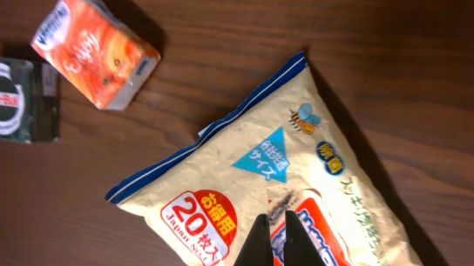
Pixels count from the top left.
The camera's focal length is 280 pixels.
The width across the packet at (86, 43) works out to 52 millimetres.
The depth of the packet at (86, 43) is 185 millimetres.
